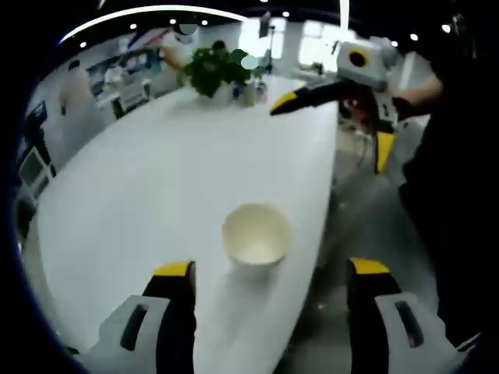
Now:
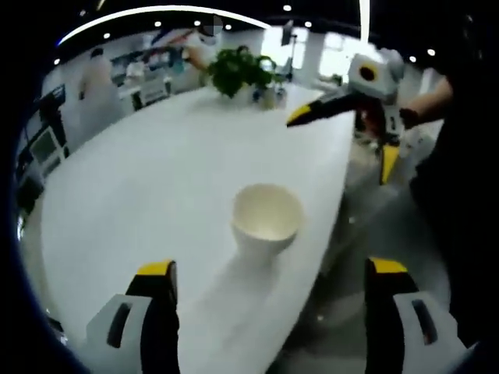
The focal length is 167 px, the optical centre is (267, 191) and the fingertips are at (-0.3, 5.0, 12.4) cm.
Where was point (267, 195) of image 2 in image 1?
[254, 216]
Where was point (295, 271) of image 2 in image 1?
[291, 273]
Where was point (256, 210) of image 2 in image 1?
[246, 229]
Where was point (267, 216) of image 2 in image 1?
[257, 236]
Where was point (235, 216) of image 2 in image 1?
[225, 239]
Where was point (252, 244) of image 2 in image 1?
[245, 264]
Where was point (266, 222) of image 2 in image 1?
[256, 240]
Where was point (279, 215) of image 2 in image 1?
[268, 234]
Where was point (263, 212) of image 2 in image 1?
[252, 232]
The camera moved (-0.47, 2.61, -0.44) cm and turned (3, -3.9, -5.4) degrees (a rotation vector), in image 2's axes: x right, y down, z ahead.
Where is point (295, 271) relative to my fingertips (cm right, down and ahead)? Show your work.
Match in image 1: (291, 273)
Lens distortion: too large to triangulate
Estimated depth ≈ 22.9 cm
Right of the camera ≈ 4.3 cm
Down from the camera ≈ 12.1 cm
Offset = (right, down, depth) - fingertips = (4.3, 12.1, 22.9) - (-0.3, 5.0, 12.4) = (4.6, 7.1, 10.5) cm
Would closing now pinch that exact spot? no
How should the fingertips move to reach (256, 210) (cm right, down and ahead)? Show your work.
Match in image 1: (246, 229)
Lens distortion: small
Without the rotation = (246, 229) rotated by (-3, 3.9, 5.4) degrees = (253, 236)
Parallax in y = 236 - 210 = 26 px
Pixels from centre = 236 - 191 = 45 px
Depth = (focal length * move down - pixels from centre * move ahead) / parallax = (167 * 2.61 - 45 * (-0.44)) / 26 = (435.87 - (-19.8)) / 26 = 455.67 / 26 = 17.5 cm
Right of the camera = (x - centre x) * depth / focal length = (256 - 267) * 17.5 / 167 = -1.2 cm
Down from the camera = (y - centre y) * depth / focal length = (210 - 191) * 17.5 / 167 = 2.0 cm
Offset = (right, down, depth) - fingertips = (-1.2, 2.0, 17.5) - (-0.3, 5.0, 12.4) = (-0.9, -3.0, 5.1) cm
Would closing now pinch that exact spot? no
